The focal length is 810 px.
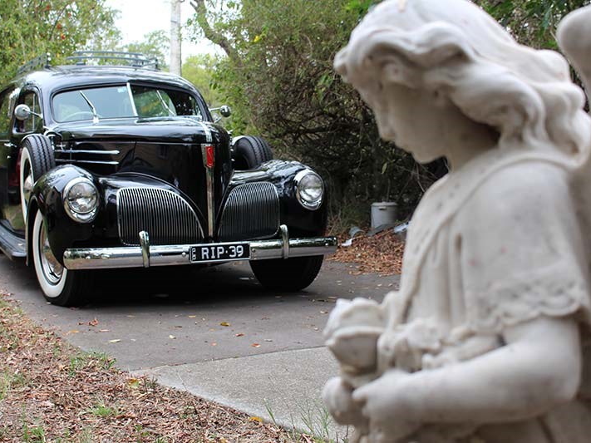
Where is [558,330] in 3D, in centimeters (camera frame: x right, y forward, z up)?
(38, 118, -16)

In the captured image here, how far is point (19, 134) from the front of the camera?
8.51 m

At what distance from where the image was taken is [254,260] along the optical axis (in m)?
6.96

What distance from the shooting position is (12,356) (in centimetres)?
491

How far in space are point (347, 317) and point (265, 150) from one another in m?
6.98

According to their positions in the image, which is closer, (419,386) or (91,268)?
(419,386)

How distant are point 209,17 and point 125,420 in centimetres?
932

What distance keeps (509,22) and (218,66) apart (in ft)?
17.5

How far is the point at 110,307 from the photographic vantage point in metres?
6.54

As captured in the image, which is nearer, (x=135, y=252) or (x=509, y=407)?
(x=509, y=407)

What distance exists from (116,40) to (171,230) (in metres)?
37.4

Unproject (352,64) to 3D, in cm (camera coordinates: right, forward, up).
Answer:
(9, 136, 26)

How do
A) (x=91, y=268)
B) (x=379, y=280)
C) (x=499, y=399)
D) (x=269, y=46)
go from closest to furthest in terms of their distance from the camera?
(x=499, y=399), (x=91, y=268), (x=379, y=280), (x=269, y=46)

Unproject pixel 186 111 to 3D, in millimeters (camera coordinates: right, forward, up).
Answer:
(-1126, 8415, 1135)

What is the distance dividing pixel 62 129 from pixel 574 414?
6.66 m

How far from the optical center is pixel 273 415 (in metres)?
3.80

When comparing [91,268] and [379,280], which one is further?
[379,280]

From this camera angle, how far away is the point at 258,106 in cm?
1106

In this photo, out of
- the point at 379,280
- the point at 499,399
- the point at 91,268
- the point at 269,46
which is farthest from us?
the point at 269,46

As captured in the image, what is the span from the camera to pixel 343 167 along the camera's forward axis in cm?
1153

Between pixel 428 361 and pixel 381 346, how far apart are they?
0.31 ft

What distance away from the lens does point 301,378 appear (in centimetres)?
441

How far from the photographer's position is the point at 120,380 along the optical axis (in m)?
4.38
